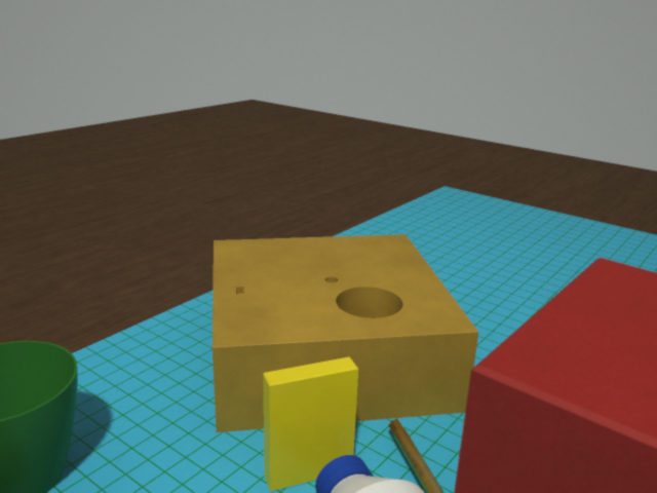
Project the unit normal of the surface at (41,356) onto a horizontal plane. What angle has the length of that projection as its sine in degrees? 83°
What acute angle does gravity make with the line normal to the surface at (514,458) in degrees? 90°
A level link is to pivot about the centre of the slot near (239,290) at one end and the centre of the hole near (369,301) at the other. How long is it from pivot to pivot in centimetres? 10 cm
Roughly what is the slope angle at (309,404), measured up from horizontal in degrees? 90°
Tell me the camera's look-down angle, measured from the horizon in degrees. 23°
